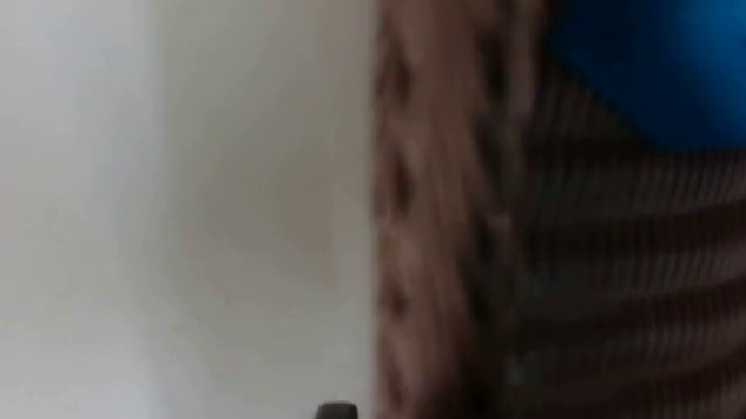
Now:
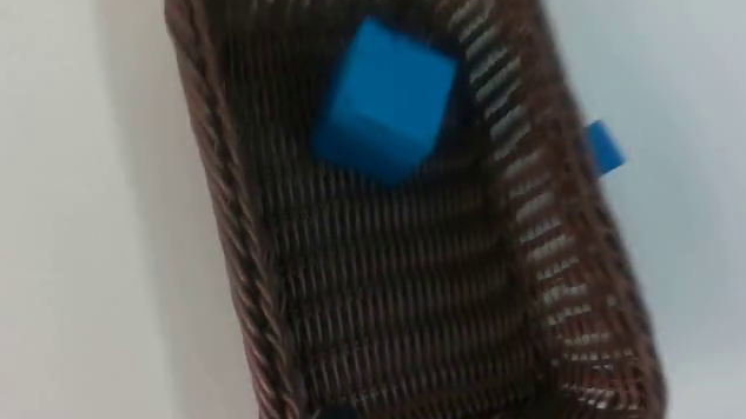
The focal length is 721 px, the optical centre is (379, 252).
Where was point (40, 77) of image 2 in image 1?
out of view
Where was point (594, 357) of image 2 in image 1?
out of view
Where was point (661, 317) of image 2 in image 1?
out of view
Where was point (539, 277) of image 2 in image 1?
out of view
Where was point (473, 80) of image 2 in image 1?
out of view
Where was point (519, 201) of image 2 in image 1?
out of view
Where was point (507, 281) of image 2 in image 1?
out of view
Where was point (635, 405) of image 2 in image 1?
out of view
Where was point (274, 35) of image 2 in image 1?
out of view
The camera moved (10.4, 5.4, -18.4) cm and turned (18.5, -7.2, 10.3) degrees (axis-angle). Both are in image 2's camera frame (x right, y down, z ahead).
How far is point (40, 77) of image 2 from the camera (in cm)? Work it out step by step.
Match in image 1: out of view, so can't triangulate
Depth ≈ 35.1 cm
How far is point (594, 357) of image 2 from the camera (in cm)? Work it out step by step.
Match in image 1: out of view, so can't triangulate
Depth ≈ 36.2 cm
